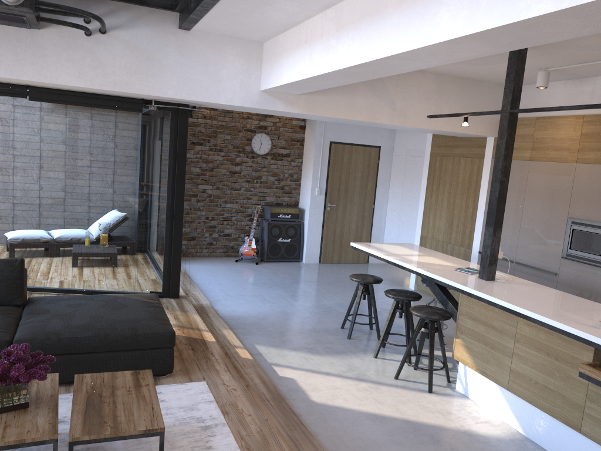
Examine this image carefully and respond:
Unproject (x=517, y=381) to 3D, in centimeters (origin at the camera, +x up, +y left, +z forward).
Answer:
(-104, -153, 366)

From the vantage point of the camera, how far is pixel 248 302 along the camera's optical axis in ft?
21.0

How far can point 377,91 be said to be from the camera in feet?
18.2

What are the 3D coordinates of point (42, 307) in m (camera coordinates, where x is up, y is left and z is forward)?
(-0.54, 1.90, 3.83)

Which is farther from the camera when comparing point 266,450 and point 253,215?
point 253,215

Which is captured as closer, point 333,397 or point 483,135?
point 333,397

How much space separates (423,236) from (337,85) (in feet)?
12.6

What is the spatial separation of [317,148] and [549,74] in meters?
4.30

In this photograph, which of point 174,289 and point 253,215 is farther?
point 253,215

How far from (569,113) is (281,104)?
3071 mm

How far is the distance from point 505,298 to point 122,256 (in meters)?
3.79

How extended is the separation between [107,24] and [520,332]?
4.13 meters

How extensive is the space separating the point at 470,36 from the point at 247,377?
9.39ft

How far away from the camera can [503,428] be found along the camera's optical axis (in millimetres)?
3776

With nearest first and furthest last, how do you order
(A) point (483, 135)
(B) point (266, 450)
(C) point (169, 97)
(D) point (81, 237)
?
1. (B) point (266, 450)
2. (C) point (169, 97)
3. (D) point (81, 237)
4. (A) point (483, 135)

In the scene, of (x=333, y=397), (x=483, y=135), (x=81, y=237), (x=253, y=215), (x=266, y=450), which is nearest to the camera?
(x=266, y=450)

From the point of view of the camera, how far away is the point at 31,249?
5414mm

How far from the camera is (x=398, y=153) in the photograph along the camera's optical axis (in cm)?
920

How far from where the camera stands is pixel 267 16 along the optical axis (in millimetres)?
4019

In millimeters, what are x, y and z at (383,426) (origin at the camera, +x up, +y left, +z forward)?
(-1355, -583, 3654)

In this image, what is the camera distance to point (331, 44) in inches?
143

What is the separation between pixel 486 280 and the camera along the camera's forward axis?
4.45 meters

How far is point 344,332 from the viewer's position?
560 centimetres
